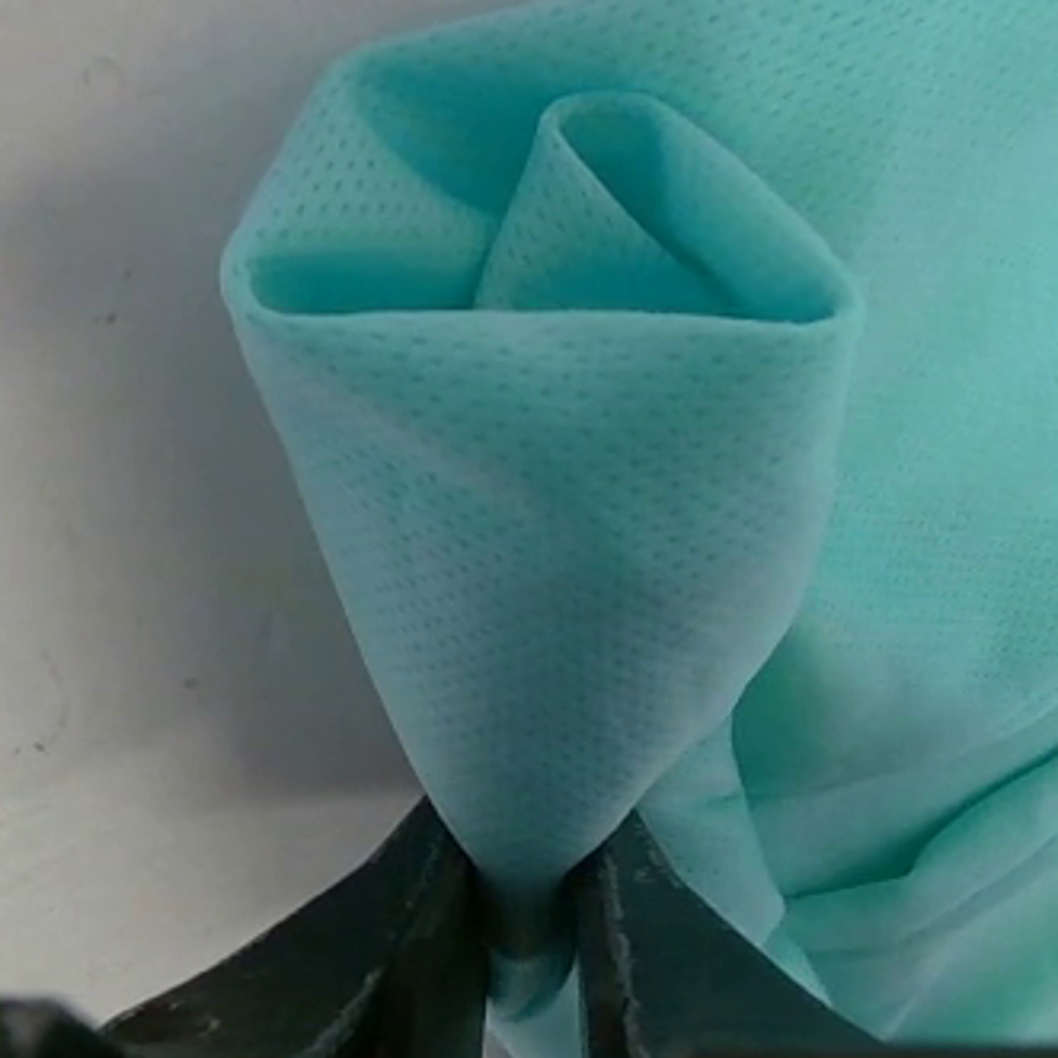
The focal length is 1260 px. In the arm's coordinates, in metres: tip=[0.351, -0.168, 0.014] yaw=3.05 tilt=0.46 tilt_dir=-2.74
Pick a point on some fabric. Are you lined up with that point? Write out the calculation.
Fabric: pixel (934, 385)
Spot straight below the gripper: (528, 780)
Gap right in the picture ≈ 0.047 m
Gap up in the picture ≈ 0.044 m
Picture right, in the arm's axes = (cos(yaw), sin(yaw)) = (cos(3.05), sin(3.05)) = (-0.996, 0.091)
Picture up, in the arm's axes = (-sin(yaw), cos(yaw)) = (-0.091, -0.996)
Move = gap right × picture right + gap up × picture up = 0.047 × (-0.996, 0.091) + 0.044 × (-0.091, -0.996) = (-0.051, -0.040) m
Goal = tip + move = (0.351, -0.168) + (-0.051, -0.040) = (0.300, -0.208) m
Length of the move = √((-0.051)² + (-0.040)²) = 0.065 m
Lined up (within 0.02 m)? 0.065 ≥ 0.02, so no
